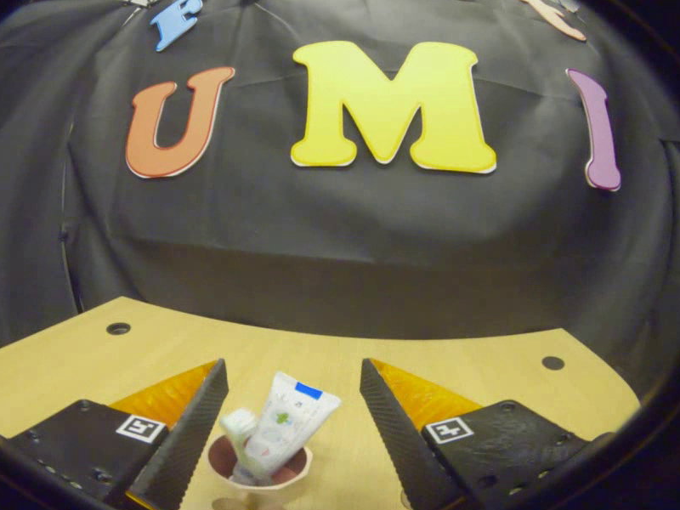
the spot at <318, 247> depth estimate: 46.2 centimeters
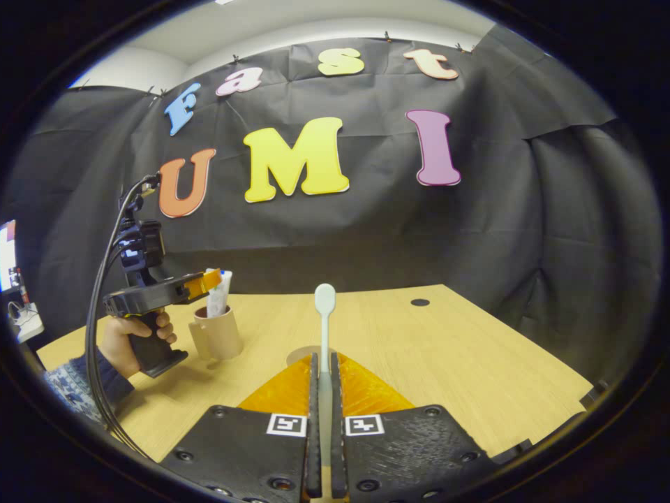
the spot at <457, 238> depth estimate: 63.9 centimeters
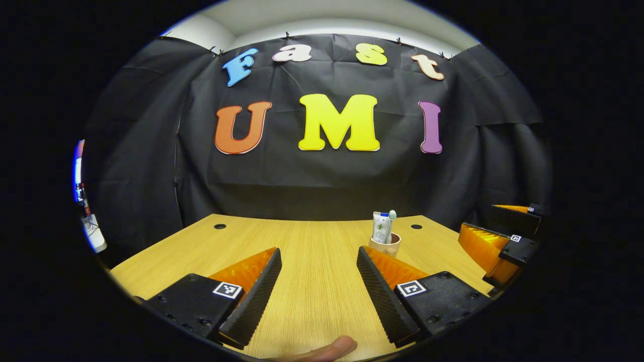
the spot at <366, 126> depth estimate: 50.5 centimeters
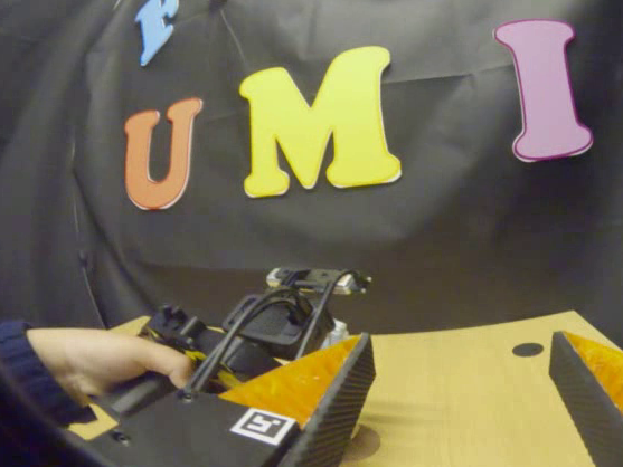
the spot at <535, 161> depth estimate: 50.4 centimeters
